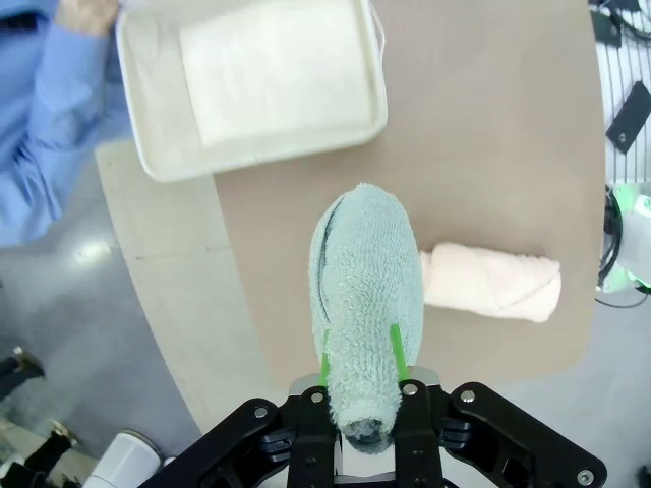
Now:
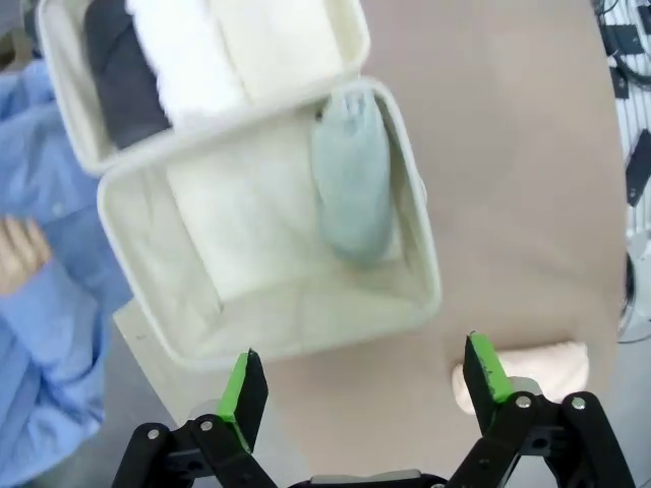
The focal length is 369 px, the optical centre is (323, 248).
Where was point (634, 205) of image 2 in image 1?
[624, 153]
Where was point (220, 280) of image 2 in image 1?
[205, 130]
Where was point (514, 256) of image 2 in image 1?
[482, 145]
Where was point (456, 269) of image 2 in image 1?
[423, 147]
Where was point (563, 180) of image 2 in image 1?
[534, 81]
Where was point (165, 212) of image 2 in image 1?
[169, 63]
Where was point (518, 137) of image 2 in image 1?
[489, 34]
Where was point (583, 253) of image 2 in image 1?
[557, 160]
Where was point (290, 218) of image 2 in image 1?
[274, 77]
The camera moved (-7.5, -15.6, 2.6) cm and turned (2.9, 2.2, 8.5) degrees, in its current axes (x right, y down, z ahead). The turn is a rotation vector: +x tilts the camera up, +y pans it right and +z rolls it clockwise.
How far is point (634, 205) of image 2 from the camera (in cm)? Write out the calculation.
In image 1: (624, 153)
Lens distortion: too large to triangulate
Estimated depth ~ 53.0 cm
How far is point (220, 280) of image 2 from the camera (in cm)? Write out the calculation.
In image 1: (205, 130)
Lens distortion: too large to triangulate
Estimated depth ~ 46.6 cm
